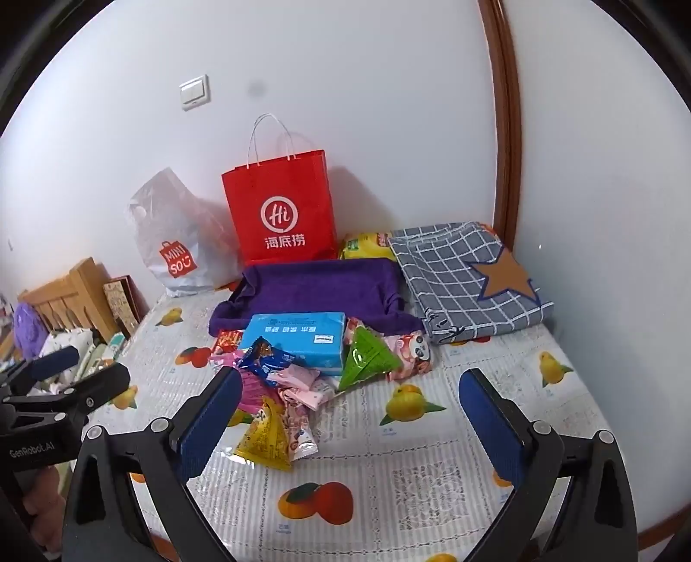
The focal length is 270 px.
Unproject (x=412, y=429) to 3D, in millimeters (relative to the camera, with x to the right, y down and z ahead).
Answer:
(75, 165, 289)

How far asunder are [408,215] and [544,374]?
1.673 ft

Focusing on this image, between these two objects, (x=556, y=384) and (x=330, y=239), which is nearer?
(x=556, y=384)

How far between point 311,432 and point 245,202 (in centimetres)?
47.4

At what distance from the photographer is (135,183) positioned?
56.4 centimetres

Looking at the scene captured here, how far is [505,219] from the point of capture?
0.637 metres

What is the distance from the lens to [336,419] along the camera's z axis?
1.030 feet

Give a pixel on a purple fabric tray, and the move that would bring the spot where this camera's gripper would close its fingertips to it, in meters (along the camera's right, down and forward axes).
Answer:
(315, 290), offset (-0.075, -0.045, 0.430)

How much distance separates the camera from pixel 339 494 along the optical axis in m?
0.229

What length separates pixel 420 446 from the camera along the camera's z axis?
10.56 inches

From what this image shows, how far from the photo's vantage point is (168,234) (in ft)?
1.606

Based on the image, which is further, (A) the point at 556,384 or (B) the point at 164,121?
(B) the point at 164,121

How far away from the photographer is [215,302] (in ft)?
1.853

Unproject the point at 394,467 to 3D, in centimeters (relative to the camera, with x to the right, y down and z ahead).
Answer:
(4.9, 19.5, 25.2)

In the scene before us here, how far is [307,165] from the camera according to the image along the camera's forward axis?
48.0 centimetres

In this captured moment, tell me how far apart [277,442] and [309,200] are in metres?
0.449

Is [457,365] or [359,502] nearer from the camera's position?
[359,502]

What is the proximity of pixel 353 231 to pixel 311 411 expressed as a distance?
0.491 meters
